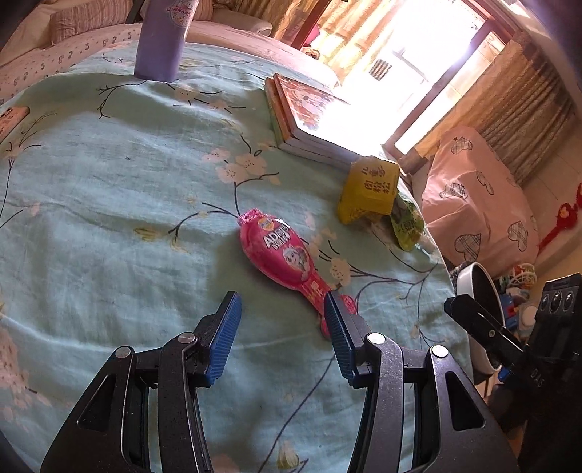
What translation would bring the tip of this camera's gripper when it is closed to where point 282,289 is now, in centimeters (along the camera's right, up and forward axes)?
(0.2, 0.2, 1.3)

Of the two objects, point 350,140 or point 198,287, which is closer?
point 198,287

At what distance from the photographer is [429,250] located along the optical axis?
0.236m

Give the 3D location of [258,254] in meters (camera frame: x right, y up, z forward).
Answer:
(-0.013, -0.009, 0.135)

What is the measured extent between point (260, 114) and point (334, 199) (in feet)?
0.458

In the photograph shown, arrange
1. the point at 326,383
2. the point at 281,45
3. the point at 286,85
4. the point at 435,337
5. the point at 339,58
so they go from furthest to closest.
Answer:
the point at 339,58 → the point at 281,45 → the point at 286,85 → the point at 435,337 → the point at 326,383

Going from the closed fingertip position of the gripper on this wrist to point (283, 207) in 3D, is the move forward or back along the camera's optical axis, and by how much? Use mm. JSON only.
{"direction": "forward", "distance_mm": 53}

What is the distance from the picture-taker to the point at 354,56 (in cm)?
233.5

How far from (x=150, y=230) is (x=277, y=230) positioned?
0.273 feet

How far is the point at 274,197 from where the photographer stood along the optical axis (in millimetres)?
184

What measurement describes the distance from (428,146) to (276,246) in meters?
2.060

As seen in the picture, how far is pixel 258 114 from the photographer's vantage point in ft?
0.787

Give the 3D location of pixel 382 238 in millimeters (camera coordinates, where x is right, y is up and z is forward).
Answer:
(109, 1, 222)

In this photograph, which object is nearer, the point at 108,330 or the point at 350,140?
the point at 108,330

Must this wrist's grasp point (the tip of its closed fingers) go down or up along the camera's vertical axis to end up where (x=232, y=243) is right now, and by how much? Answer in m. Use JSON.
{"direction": "up", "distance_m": 0.032}

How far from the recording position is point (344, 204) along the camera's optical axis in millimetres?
196

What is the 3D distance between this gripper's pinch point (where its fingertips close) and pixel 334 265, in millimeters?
63

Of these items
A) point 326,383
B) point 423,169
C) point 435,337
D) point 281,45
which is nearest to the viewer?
point 326,383

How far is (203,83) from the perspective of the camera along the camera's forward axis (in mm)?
223

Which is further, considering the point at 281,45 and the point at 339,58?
the point at 339,58

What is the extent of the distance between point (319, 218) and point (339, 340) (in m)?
0.125

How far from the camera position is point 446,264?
1.131 meters

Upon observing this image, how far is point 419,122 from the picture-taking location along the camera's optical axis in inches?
63.44

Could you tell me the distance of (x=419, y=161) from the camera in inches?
64.51

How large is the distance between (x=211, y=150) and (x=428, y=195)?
1.394m

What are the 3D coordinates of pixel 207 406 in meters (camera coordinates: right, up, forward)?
(-0.037, -0.086, 0.088)

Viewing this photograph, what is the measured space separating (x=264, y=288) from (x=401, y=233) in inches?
7.10
